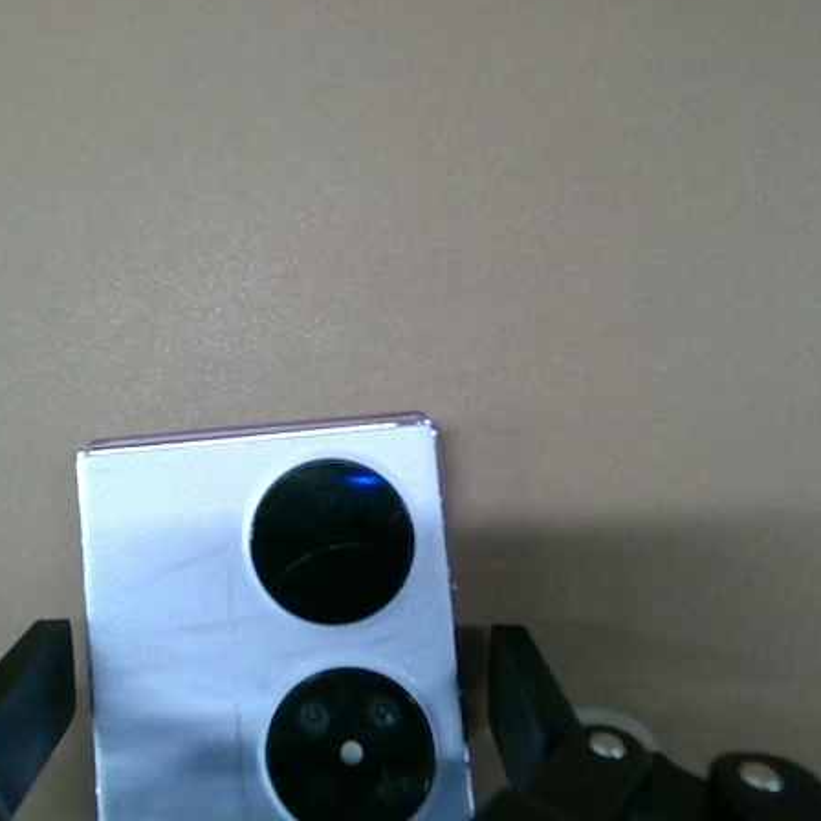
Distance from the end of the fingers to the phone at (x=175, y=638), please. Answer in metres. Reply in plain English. Looks like 0.035 metres.
